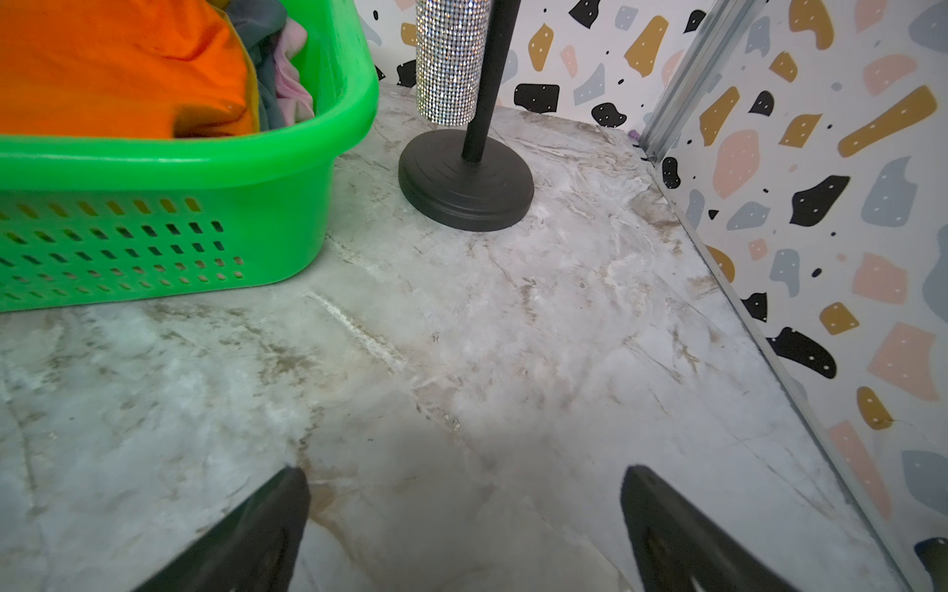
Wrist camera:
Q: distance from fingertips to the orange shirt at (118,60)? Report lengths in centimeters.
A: 24.5cm, roughly.
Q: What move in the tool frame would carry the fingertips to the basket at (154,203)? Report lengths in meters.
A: The hand-frame displacement from the fingertips to the basket at (154,203) is 0.111m to the left, 0.062m up and 0.054m forward.
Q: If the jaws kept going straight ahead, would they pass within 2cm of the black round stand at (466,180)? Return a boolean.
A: False
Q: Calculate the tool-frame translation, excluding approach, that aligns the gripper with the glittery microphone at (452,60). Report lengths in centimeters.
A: Move the gripper 1.0cm to the left and 11.3cm up.
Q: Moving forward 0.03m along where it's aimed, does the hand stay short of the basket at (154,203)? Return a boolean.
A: True
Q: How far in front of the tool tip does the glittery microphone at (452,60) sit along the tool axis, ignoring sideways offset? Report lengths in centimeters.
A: 15.1cm in the pointing direction.
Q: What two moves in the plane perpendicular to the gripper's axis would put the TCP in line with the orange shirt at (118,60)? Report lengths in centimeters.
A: The alignment correction needed for the orange shirt at (118,60) in the gripper's frame is 17.5cm to the left and 11.1cm up.
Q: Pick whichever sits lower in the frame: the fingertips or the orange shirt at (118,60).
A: In the frame, the fingertips appear lower than the orange shirt at (118,60).
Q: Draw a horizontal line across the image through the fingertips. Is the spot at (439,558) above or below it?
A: The spot at (439,558) appears below the fingertips in the image.
